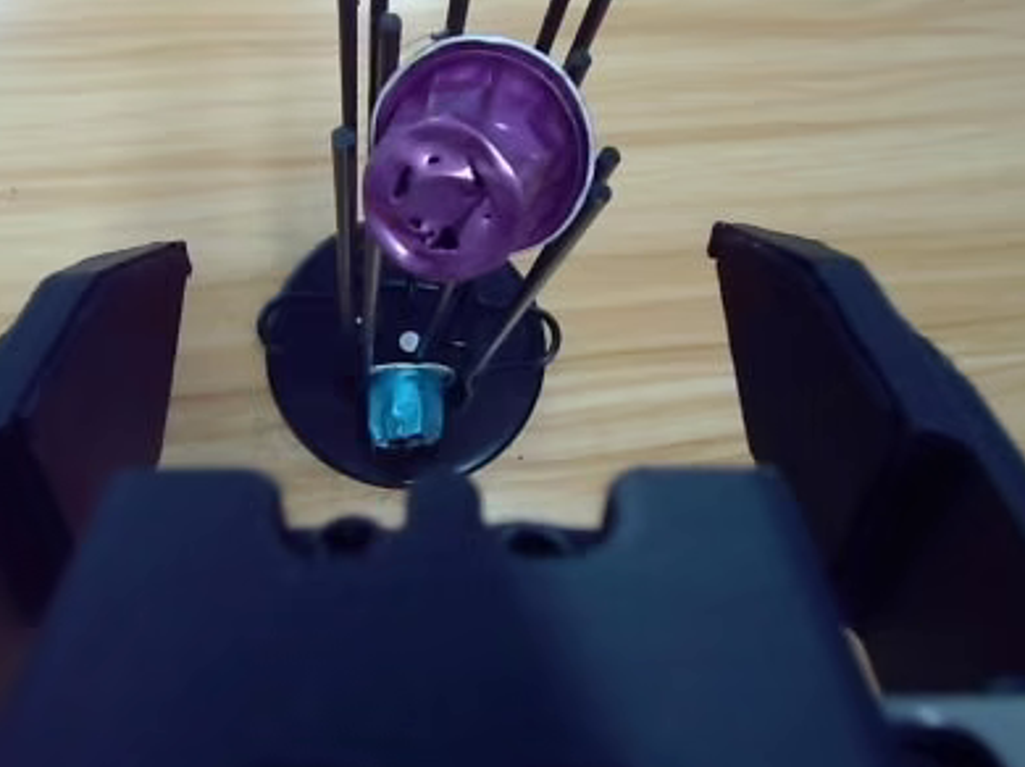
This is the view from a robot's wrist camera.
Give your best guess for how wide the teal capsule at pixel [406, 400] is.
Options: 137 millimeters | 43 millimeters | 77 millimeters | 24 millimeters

24 millimeters

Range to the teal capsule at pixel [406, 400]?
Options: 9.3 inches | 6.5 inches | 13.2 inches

9.3 inches

